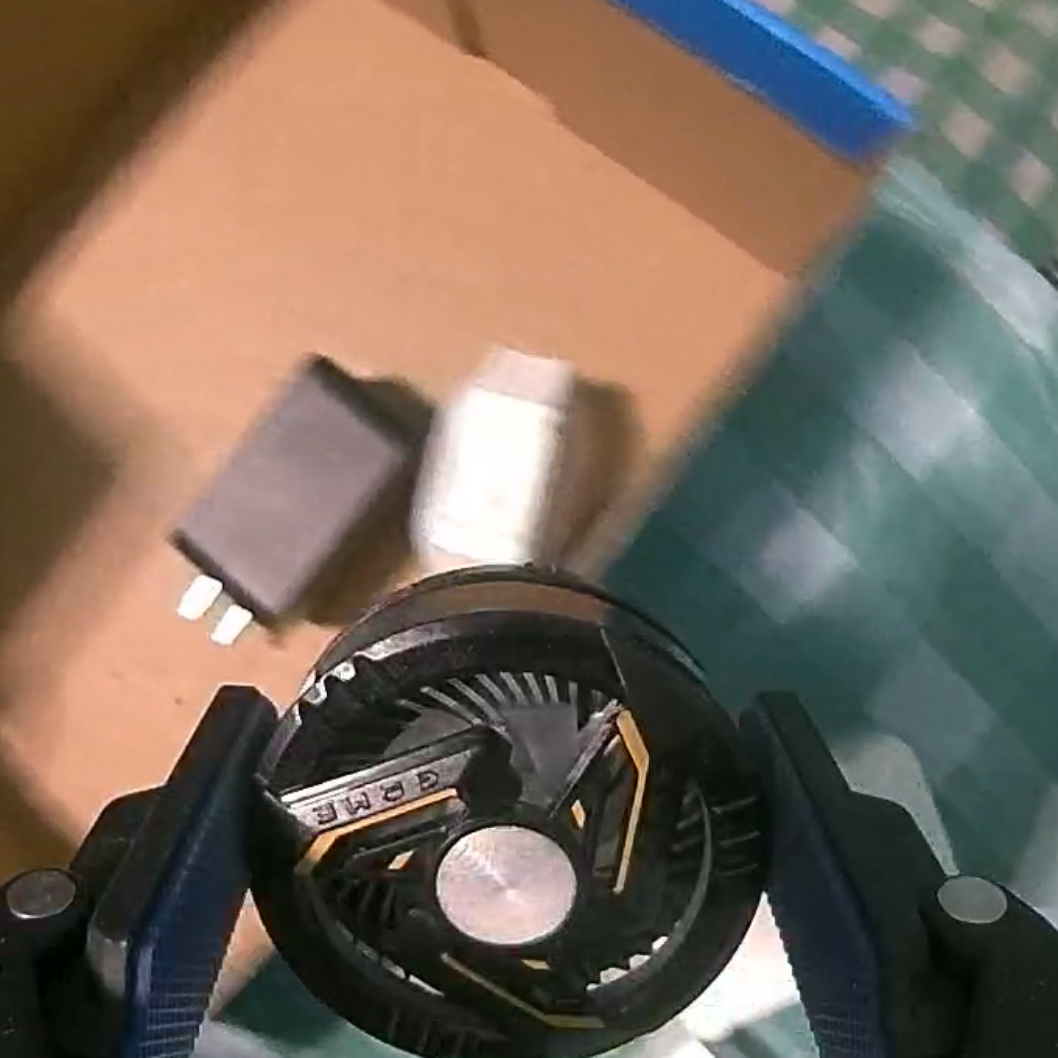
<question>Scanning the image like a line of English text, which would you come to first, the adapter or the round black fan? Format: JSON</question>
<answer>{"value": "the adapter"}</answer>
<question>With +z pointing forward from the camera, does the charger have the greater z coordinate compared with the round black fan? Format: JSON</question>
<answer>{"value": "yes"}</answer>
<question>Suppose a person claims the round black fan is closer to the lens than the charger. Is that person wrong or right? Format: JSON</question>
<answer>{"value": "right"}</answer>
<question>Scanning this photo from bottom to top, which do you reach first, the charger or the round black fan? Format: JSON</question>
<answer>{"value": "the round black fan"}</answer>
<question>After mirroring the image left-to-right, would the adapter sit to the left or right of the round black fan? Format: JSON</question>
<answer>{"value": "right"}</answer>
